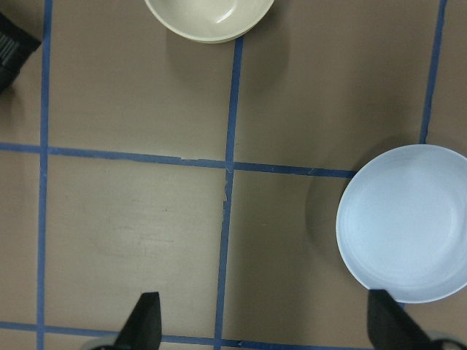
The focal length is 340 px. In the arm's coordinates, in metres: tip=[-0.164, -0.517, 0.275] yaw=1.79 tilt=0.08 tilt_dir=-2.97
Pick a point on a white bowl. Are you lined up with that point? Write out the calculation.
White bowl: at (401, 225)
Going straight down, the gripper lands at: (246, 212)
Error right in the image ≈ 0.201 m
Error up in the image ≈ -0.021 m
Image right, in the arm's axes = (cos(yaw), sin(yaw)) = (cos(1.79), sin(1.79)) = (-0.217, 0.976)
Image up, in the arm's axes = (-sin(yaw), cos(yaw)) = (-0.976, -0.217)
Move = error right · image right + error up · image up = 0.201 · (-0.217, 0.976) + (-0.021) · (-0.976, -0.217) = (-0.023, 0.201) m
Goal = tip + move = (-0.164, -0.517) + (-0.023, 0.201) = (-0.187, -0.316) m
Distance to move = √((-0.023)² + 0.201²) = 0.202 m
Lined up (within 0.02 m)? 0.202 ≥ 0.02, so no
